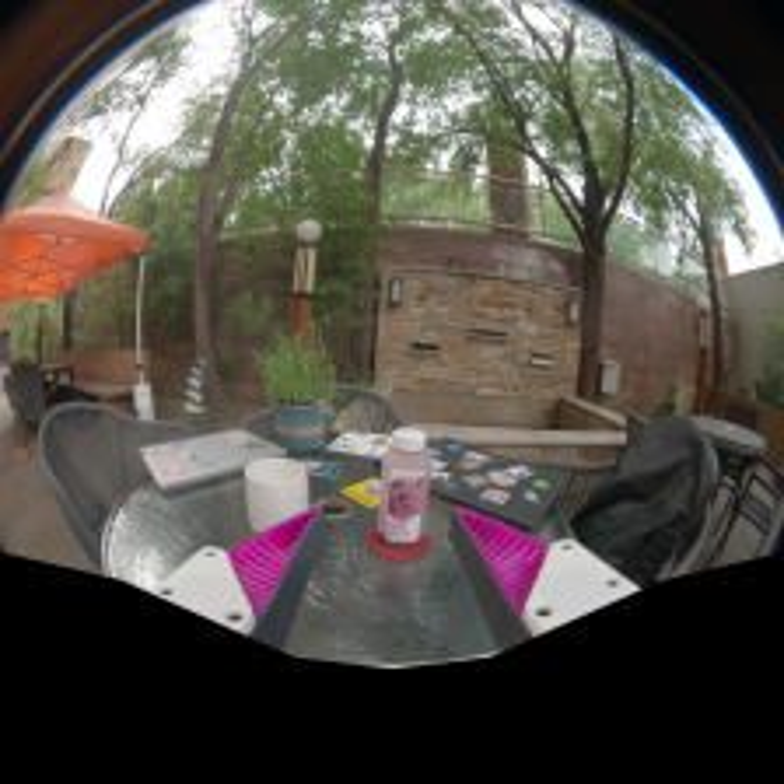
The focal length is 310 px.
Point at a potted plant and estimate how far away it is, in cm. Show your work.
Pixel: (299, 379)
Edges: (289, 338), (316, 443)
Size in the image = sqrt((316 - 289)**2 + (443 - 338)**2) = 108 px
True size ~ 27.1 cm
Depth = focal length * true size / size in the image = 310 * 27.1 / 108 = 77.8 cm
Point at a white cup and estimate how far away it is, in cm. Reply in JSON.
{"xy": [274, 488], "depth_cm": 36.4}
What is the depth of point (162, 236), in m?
2.59
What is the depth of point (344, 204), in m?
2.70
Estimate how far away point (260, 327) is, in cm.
270.8
